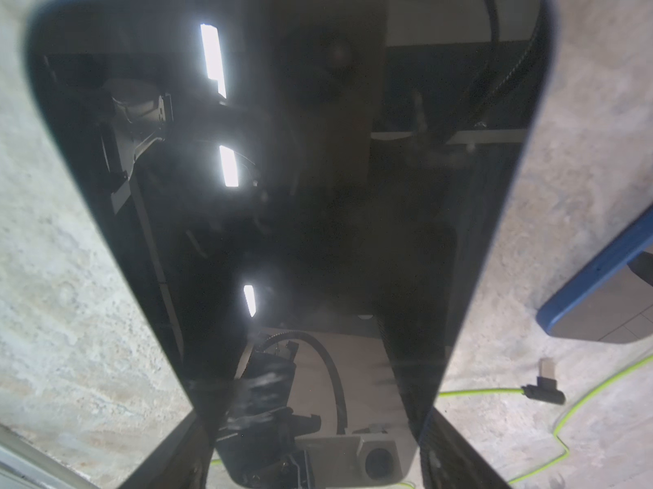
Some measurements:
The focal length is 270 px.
| the plug located at 545,391 left-right offset from the fingertips | 12.1 centimetres right |
| end effector approach offset of the plug located at 545,391 | 3.6 centimetres |
